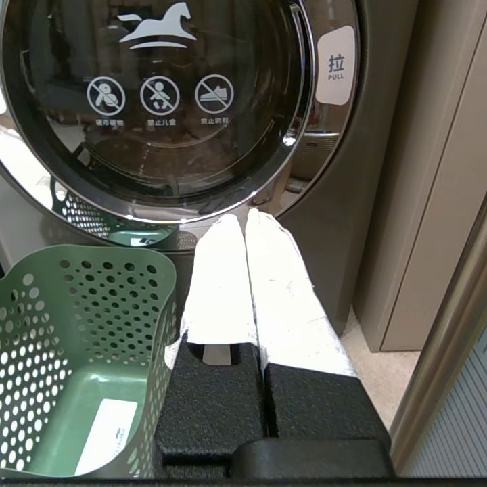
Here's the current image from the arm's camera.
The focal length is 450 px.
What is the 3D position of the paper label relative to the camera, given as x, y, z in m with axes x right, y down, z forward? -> [0.165, -0.252, 0.558]
